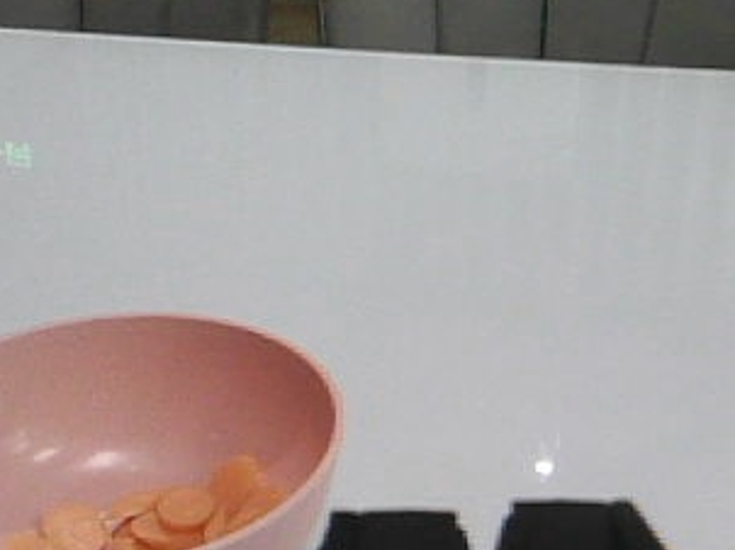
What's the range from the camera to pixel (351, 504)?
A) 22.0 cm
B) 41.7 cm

B

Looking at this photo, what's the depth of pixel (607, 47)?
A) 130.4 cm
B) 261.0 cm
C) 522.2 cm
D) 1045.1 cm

A

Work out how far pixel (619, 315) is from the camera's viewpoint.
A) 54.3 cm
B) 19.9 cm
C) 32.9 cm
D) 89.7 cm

A

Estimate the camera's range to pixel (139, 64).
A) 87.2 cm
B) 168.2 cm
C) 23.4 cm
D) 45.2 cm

A

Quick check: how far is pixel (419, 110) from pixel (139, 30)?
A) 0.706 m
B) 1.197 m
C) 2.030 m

A

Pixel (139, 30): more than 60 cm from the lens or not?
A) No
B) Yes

B

